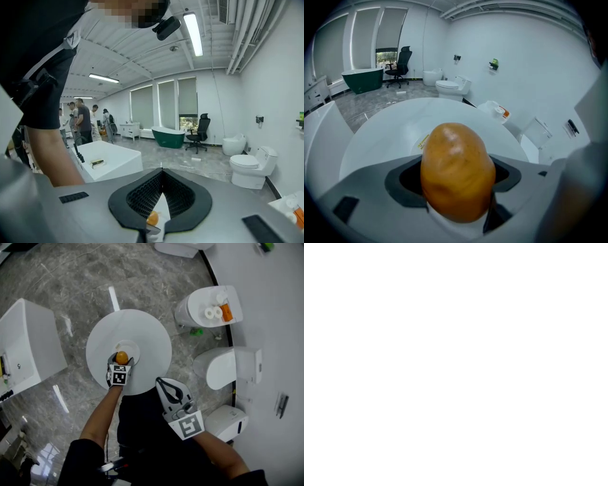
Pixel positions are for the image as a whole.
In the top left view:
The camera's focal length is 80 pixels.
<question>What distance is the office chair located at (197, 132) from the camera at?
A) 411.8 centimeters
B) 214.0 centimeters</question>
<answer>B</answer>
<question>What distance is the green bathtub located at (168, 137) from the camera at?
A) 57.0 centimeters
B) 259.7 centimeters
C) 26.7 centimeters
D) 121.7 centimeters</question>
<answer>B</answer>
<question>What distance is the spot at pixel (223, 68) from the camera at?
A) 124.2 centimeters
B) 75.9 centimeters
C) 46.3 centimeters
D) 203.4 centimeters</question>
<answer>D</answer>
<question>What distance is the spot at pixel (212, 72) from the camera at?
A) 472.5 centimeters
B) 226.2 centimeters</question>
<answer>B</answer>
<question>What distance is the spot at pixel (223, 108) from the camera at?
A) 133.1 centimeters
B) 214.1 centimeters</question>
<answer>B</answer>
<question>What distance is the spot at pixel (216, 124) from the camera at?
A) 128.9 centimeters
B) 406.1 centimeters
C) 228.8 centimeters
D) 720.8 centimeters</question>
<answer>C</answer>
